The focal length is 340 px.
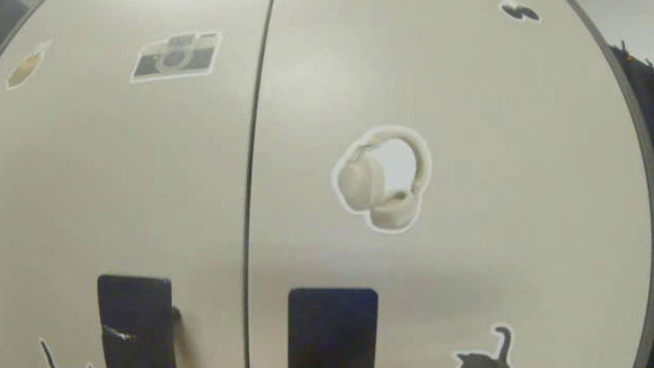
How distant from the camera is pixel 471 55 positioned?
0.174m

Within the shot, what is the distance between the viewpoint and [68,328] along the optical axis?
12.1cm

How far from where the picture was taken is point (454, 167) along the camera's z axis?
150 mm

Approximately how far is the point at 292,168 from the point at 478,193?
0.285ft

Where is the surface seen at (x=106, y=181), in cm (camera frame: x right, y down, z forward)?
(-10.9, -0.8, 14.3)

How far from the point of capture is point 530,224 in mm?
144

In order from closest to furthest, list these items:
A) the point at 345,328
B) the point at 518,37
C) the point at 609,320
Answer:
the point at 345,328 < the point at 609,320 < the point at 518,37

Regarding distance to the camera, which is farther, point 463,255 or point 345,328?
point 463,255

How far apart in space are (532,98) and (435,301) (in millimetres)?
145

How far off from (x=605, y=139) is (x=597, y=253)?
8.9 centimetres

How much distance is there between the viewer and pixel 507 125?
0.160 metres

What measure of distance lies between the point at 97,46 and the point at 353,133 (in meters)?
0.187

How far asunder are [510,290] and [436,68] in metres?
0.136

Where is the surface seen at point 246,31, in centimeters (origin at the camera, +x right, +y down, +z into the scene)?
(-4.5, -10.2, 17.2)

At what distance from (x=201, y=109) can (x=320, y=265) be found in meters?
0.102

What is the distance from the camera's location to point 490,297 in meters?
0.134

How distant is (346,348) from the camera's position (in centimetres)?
9.4

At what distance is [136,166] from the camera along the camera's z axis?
14.5cm

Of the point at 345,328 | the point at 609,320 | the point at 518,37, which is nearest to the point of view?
the point at 345,328

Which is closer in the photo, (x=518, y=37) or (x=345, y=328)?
(x=345, y=328)

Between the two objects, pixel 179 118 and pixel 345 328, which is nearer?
pixel 345 328

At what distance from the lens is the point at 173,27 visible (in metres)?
0.174

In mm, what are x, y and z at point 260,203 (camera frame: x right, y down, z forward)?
(-29, 9, 141)
